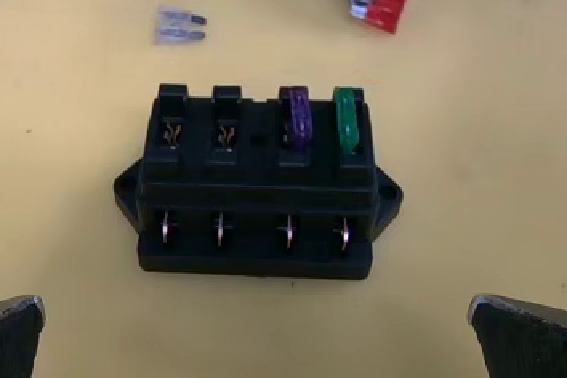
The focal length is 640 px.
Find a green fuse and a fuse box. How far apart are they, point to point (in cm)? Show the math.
Green fuse: pixel (343, 120), depth ≈ 16.2 cm
Fuse box: pixel (258, 183), depth ≈ 16.1 cm
Offset across the image ≈ 2.7 cm
Depth offset = 16.2 - 16.1 = 0.1 cm
Total distance = √(offset across the image² + depth offset²) = √(2.7² + 0.1²) = 2.7 cm
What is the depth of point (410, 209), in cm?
19.1
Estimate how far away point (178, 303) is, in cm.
17.4
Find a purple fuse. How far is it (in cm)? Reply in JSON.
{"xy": [295, 120], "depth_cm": 16.1}
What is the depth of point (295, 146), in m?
0.162
